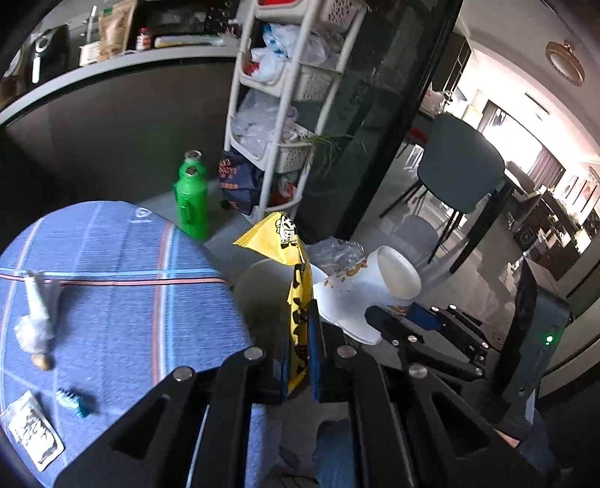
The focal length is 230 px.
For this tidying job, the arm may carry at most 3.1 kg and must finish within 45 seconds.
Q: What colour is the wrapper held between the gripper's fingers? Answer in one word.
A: Yellow
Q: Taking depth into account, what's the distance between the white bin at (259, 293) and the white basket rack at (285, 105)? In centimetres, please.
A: About 54 cm.
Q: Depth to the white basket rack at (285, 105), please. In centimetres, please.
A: About 60 cm.
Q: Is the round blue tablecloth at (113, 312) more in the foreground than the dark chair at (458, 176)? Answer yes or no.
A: Yes.
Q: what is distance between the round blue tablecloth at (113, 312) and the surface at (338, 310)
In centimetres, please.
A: About 25 cm.
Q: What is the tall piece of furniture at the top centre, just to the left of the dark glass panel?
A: It is a white rack with several tiers of baskets.
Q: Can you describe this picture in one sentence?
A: A black gripper holds up a crumpled wrapper beside a cloth-covered table, with a basket rack, bottles and a chair in the room beyond.
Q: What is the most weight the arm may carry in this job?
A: The arm may carry at most 3.1 kg.
